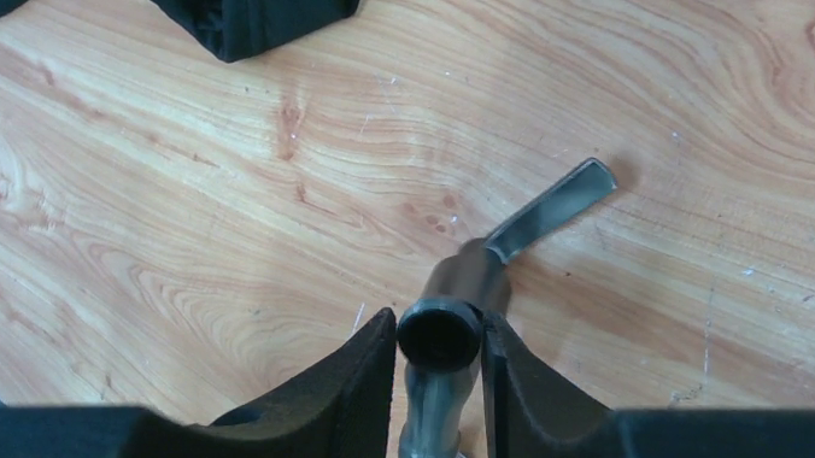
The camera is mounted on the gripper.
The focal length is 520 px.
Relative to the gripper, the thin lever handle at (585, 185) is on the right.
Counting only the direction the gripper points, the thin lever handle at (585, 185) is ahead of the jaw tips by 51 millimetres.
